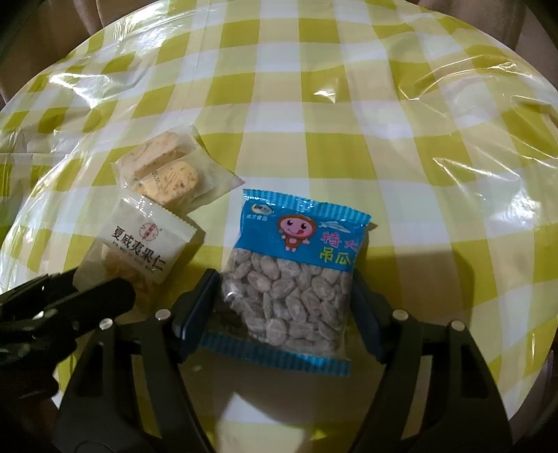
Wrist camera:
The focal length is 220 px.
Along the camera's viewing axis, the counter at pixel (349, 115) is 19.9 centimetres out.
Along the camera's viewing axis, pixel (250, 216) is 12.0 centimetres out.
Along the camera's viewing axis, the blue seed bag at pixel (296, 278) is 9.9 centimetres out.
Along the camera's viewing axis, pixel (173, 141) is 16.5 centimetres out.
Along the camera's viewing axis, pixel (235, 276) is 10.1 centimetres out.
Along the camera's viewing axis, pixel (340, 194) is 15.2 centimetres out.
